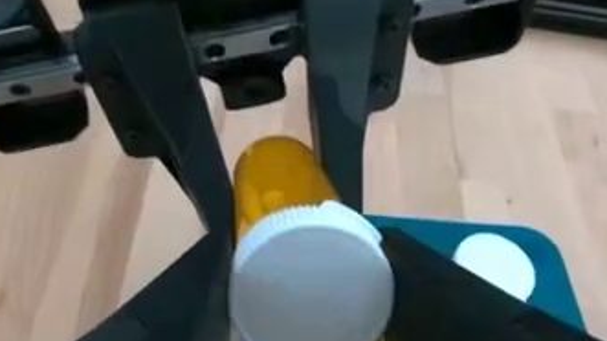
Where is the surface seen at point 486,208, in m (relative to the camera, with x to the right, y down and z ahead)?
(0.136, 0.028, 0.461)

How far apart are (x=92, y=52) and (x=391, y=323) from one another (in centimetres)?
10.3

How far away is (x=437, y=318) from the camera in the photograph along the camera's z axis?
0.262ft

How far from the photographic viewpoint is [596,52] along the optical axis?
60.8cm

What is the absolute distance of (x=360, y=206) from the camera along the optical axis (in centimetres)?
14.2

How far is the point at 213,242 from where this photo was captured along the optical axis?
9.8cm

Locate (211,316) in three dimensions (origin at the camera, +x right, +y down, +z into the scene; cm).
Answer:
(-1.2, 1.9, 7.9)

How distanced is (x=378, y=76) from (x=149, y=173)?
0.283 metres

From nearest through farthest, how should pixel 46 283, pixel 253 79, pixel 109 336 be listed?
pixel 109 336 < pixel 253 79 < pixel 46 283

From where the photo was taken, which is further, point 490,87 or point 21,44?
point 490,87

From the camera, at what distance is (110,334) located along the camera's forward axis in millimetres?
65

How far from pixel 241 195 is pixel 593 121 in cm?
50.5

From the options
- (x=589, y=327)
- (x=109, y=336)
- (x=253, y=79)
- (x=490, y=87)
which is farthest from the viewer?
(x=490, y=87)

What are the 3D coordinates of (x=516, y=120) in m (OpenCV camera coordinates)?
(0.180, -0.044, 0.528)

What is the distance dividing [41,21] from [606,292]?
413mm

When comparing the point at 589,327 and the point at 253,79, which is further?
the point at 589,327

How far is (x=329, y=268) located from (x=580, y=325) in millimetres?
289

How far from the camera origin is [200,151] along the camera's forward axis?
0.484 ft

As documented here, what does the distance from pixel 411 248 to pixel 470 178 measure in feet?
1.295

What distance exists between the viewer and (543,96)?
1.814 feet

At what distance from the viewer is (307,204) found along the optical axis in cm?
10.0

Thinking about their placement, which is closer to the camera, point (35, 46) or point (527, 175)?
point (35, 46)

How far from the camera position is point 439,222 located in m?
0.361
